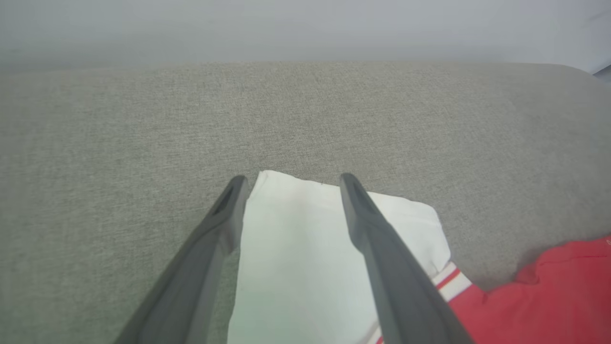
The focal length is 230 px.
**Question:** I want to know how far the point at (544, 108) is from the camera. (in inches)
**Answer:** About 11.5 in from the camera.

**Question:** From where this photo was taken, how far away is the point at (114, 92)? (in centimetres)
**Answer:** Close to 18.9 cm.

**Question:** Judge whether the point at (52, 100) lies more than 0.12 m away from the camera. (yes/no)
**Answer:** yes

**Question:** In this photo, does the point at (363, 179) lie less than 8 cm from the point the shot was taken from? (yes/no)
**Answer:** no

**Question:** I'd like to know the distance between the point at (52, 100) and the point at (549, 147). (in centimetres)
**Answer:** Approximately 48.8 cm.

